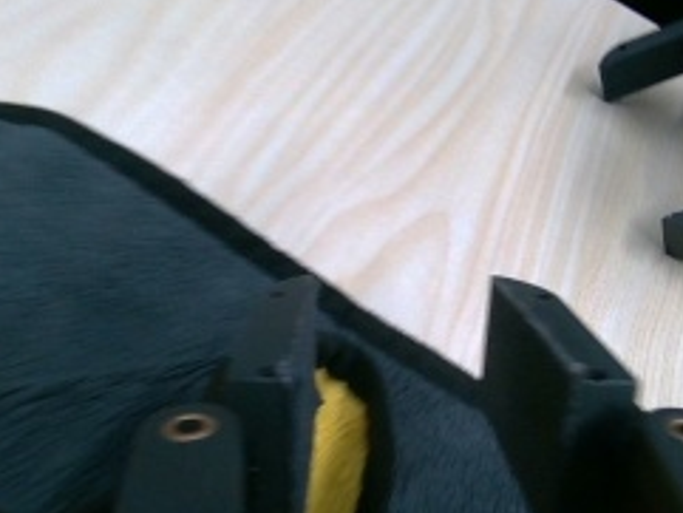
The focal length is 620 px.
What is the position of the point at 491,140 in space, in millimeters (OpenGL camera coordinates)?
(58, 45, -239)

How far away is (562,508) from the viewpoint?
7.5cm

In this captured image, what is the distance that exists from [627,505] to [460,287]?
0.406ft

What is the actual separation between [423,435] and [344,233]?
0.218 ft

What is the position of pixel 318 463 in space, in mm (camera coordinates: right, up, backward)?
(-5, -49, -144)

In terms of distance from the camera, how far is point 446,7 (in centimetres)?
28.6

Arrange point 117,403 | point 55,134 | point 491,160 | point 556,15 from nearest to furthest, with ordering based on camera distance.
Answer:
point 117,403
point 55,134
point 491,160
point 556,15

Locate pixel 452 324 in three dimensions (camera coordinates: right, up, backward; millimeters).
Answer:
(33, -20, -182)

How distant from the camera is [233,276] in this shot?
168 millimetres

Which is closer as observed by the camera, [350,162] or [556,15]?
[350,162]

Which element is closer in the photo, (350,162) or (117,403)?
(117,403)

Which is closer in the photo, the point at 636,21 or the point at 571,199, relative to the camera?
the point at 571,199

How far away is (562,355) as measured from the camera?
7.6 centimetres

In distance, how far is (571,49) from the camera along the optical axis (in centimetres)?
29.7

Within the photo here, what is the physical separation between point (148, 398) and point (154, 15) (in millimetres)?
145

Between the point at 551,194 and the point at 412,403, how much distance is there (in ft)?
0.367

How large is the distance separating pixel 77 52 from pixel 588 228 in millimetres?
186

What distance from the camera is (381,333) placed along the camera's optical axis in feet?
0.558

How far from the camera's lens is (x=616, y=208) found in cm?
23.8

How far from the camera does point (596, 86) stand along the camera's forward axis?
28.5 centimetres

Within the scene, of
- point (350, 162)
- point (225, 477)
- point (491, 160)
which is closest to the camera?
point (225, 477)

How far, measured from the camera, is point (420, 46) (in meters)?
0.261

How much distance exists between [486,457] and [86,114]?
0.499 feet
